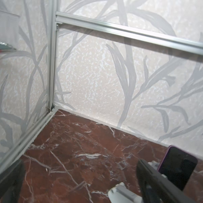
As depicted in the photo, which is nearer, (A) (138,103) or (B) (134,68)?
(B) (134,68)

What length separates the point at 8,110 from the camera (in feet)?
1.091

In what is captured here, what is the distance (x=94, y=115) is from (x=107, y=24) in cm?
39.2

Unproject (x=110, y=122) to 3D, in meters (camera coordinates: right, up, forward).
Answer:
(0.042, -0.104, 0.631)

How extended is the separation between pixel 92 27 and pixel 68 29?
0.112 m

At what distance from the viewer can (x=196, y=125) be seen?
0.583 m

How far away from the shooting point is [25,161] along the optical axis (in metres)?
0.328

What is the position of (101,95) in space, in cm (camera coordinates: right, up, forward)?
(-0.5, 2.8, 57.1)

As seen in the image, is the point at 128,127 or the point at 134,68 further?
the point at 128,127

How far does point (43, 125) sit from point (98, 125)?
26.4cm

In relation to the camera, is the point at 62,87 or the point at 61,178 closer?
the point at 61,178

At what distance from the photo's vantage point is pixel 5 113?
320mm

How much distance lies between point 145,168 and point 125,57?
0.454m

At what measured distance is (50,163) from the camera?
13.80 inches

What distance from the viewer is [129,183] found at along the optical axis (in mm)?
394

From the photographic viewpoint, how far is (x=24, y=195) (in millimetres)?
265

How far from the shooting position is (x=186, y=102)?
54.3cm

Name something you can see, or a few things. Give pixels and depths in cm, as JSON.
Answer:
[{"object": "purple-edged phone", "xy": [176, 168], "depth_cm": 36.7}, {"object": "white stand", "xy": [120, 193], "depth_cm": 32.6}, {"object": "metal post", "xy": [52, 61], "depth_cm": 48.1}, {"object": "red marble desk", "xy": [77, 140], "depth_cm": 45.8}]
